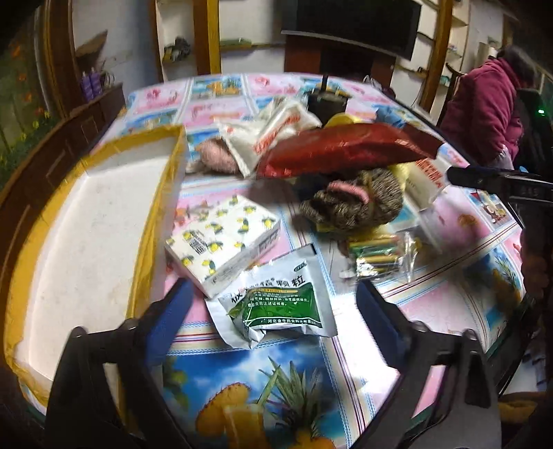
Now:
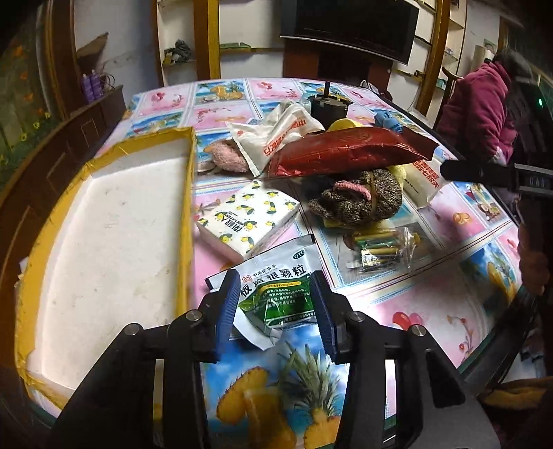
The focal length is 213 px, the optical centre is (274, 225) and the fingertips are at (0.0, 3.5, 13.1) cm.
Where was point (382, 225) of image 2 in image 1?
[381, 230]
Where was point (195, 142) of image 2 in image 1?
[183, 140]
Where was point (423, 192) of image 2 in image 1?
[426, 192]
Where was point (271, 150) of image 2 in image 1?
[262, 148]
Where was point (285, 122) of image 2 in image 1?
[278, 118]
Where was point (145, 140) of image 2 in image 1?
[134, 138]
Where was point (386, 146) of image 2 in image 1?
[386, 143]
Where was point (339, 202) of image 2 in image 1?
[333, 205]
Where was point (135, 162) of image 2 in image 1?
[126, 160]
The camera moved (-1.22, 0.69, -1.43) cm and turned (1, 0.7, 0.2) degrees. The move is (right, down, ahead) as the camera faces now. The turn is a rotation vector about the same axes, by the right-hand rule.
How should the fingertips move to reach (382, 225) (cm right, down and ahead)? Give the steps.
In image 1: (381, 230)
Lens distortion: small
With the camera's turn undone = (381, 230) rotated by (-1, -0.7, -0.2) degrees = (378, 233)
Parallax in y = 233 - 225 = 8 px, too small to triangulate
Depth by eye ≈ 19.6 cm
Right of the camera ≈ 11.0 cm
Down from the camera ≈ -0.1 cm
From the fingertips = (right, down, depth) - fingertips = (11.0, -0.1, 19.6) - (0.0, 3.5, 13.1) = (11.0, -3.6, 6.5) cm
Between the fingers? no
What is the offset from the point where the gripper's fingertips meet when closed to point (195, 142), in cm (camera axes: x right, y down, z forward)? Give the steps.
In image 1: (183, 140)
Lens distortion: too large to triangulate
Depth by eye ≈ 23.0 cm
Right of the camera ≈ -9.5 cm
Down from the camera ≈ -10.1 cm
From the fingertips = (right, down, depth) - fingertips = (-9.5, -10.1, 23.0) - (0.0, 3.5, 13.1) = (-9.5, -13.6, 9.9) cm
Between the fingers? no
